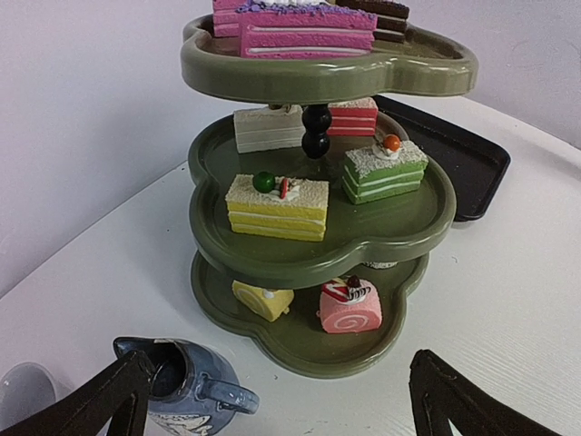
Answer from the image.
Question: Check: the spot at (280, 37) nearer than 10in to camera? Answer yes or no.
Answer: Yes

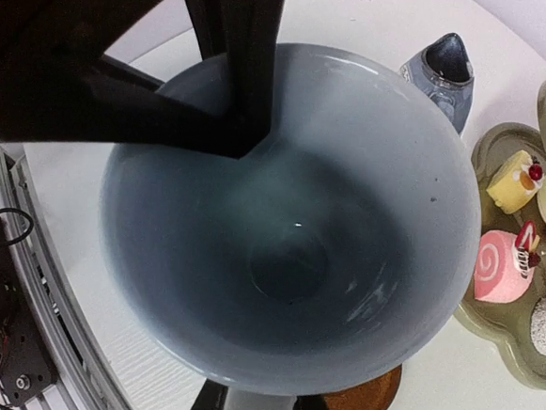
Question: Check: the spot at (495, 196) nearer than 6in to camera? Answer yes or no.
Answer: No

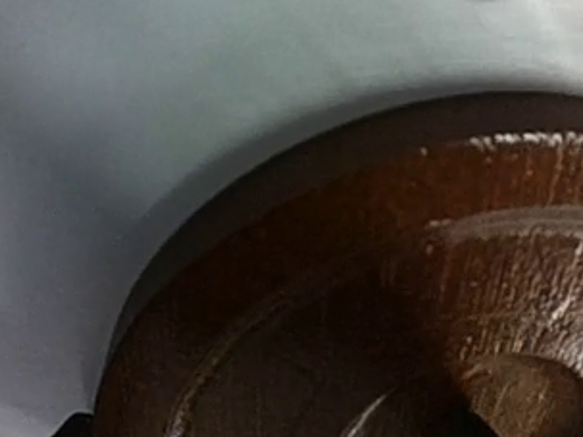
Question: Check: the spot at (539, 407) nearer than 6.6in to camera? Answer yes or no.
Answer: Yes

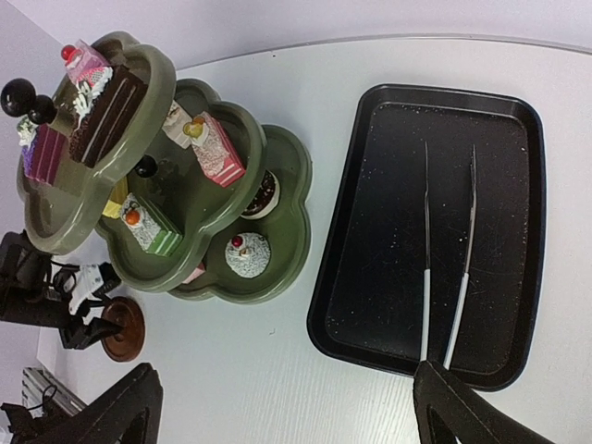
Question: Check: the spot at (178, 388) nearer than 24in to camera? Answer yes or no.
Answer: Yes

